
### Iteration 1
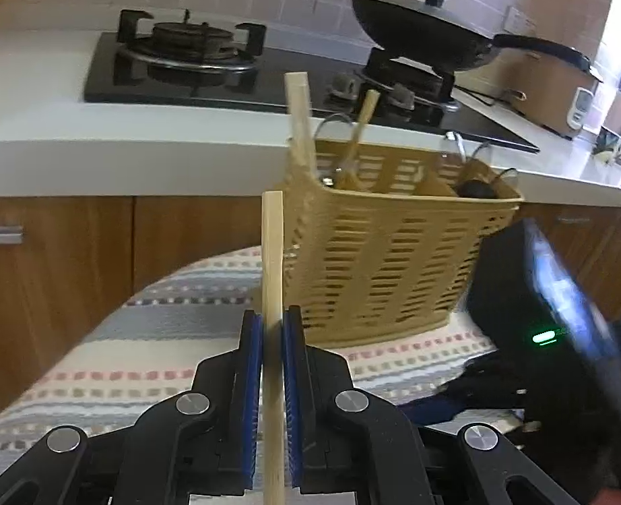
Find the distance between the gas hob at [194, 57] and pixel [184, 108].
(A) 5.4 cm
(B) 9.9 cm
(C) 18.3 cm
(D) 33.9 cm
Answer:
(C)
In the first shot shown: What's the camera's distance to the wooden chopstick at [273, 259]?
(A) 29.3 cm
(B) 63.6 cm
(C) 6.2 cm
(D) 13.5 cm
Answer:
(D)

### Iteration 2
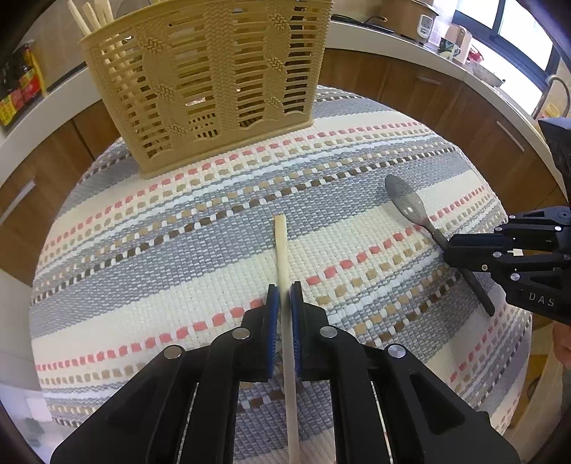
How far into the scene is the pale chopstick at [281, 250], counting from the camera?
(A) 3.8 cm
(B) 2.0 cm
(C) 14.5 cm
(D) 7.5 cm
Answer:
(C)
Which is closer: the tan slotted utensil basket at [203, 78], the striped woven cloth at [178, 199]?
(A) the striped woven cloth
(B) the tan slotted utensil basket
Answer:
(B)
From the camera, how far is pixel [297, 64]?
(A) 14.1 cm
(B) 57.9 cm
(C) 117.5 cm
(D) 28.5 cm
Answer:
(A)
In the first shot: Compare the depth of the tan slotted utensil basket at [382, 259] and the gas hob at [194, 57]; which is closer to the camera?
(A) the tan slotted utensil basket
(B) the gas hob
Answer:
(A)
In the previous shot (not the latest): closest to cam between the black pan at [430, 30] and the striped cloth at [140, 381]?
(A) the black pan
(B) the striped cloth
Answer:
(B)
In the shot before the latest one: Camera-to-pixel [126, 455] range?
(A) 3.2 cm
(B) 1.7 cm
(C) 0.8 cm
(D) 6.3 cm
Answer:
(D)
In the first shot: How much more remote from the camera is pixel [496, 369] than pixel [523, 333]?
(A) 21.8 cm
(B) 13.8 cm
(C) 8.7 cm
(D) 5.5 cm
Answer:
(C)
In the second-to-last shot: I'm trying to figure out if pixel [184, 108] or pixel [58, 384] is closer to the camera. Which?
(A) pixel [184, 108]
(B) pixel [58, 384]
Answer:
(B)
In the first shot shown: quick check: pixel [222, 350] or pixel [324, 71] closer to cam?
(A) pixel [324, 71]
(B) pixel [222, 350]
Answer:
(B)
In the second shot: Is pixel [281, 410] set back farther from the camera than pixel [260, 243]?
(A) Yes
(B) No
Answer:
(B)
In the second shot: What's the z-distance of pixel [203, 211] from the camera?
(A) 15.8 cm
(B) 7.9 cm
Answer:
(A)
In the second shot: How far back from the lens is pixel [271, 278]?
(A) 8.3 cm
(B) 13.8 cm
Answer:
(B)
